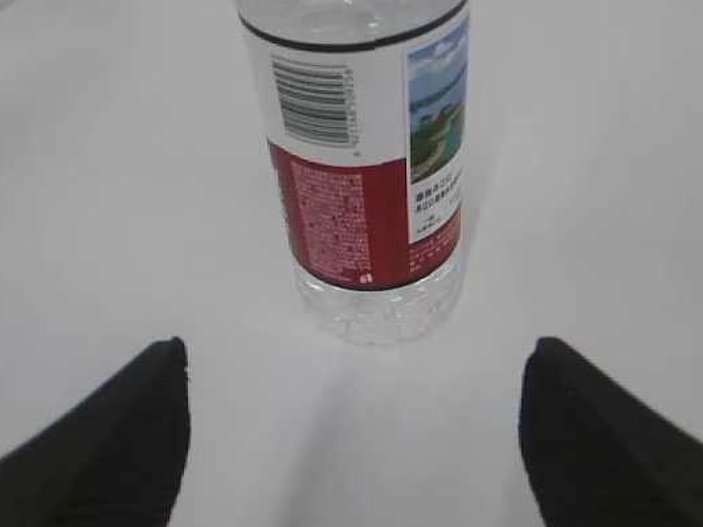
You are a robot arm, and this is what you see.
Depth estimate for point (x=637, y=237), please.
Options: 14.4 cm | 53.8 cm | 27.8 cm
27.8 cm
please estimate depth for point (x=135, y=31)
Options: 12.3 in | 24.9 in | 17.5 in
17.5 in
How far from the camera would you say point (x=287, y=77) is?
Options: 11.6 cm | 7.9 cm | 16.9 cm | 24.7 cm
16.9 cm
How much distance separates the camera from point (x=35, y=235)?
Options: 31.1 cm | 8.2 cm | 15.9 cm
31.1 cm
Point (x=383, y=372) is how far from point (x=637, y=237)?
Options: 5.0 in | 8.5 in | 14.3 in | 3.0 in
5.0 in
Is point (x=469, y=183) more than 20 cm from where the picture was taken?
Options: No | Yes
Yes
